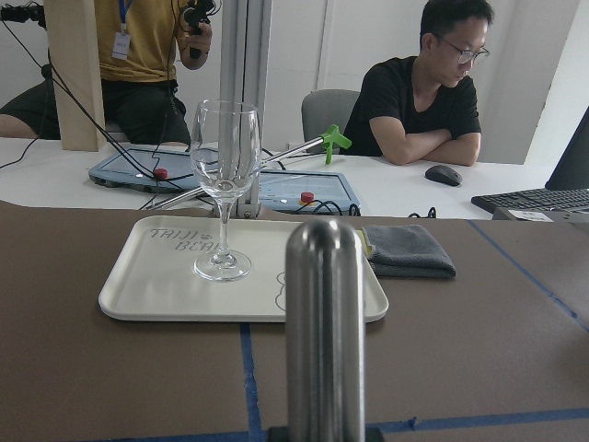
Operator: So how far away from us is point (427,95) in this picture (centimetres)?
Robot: 146.3 cm
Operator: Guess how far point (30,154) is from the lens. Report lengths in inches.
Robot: 44.2 in
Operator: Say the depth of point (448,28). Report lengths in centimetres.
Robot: 126.8 cm
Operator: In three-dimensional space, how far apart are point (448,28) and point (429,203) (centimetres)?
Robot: 56.8 cm
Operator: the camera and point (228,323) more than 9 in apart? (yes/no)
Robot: yes
